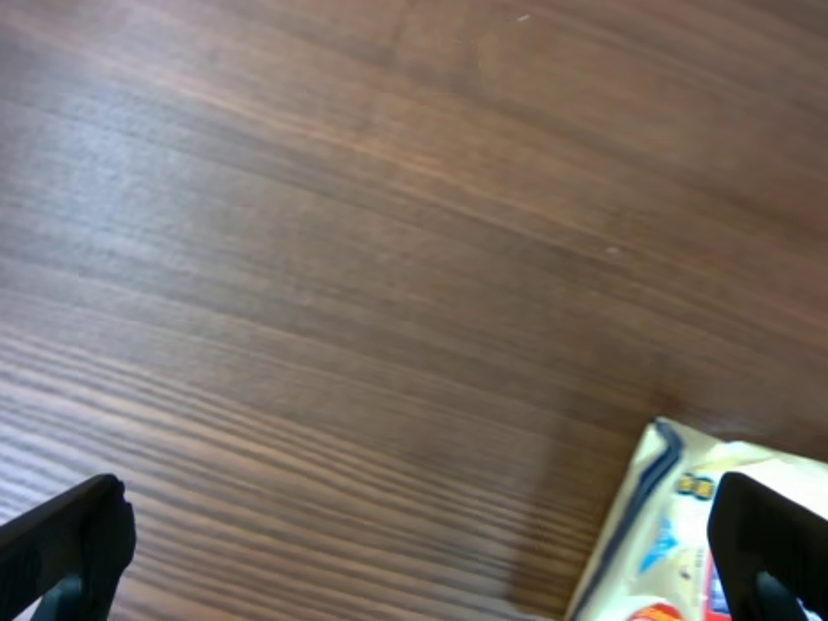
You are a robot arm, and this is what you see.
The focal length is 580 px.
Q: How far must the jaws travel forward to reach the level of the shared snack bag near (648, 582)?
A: Something like 113 mm.
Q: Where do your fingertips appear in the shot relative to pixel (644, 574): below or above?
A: In the shot, the fingertips are above pixel (644, 574).
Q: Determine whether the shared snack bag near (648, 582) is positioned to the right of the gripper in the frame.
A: yep
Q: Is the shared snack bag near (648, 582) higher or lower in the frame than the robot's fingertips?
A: The shared snack bag near (648, 582) is lower in the frame.
